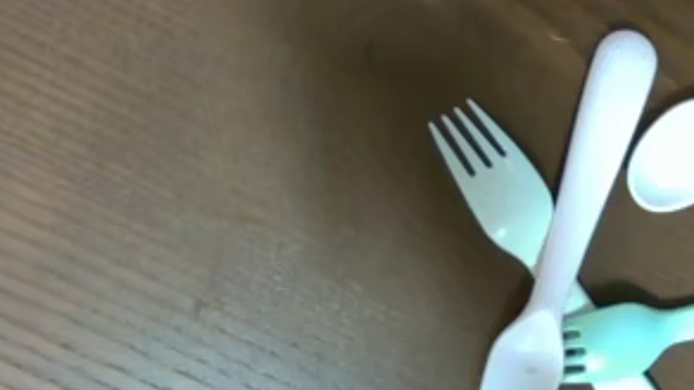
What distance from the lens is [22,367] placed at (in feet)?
0.850

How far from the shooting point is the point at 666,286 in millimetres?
262

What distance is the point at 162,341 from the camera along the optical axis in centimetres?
26.0

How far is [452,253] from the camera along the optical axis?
262 millimetres

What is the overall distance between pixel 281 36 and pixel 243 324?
3.71 inches

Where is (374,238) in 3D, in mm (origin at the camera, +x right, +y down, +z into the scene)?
(10, 15, 262)

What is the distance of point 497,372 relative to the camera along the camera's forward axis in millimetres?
253

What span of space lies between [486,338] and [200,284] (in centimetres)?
9.5

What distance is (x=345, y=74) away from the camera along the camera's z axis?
0.871 ft

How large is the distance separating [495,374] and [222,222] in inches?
4.03

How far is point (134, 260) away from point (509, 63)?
139 millimetres

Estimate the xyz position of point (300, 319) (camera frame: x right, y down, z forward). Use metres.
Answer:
(-0.015, 0.041, 0.261)

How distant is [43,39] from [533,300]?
17.4 cm

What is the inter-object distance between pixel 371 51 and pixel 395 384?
11.2 cm

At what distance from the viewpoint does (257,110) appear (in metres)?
0.265

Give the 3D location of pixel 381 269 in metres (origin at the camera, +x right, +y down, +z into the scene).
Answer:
(0.012, 0.025, 0.262)

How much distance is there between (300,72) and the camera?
0.266m

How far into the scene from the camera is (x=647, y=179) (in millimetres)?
259
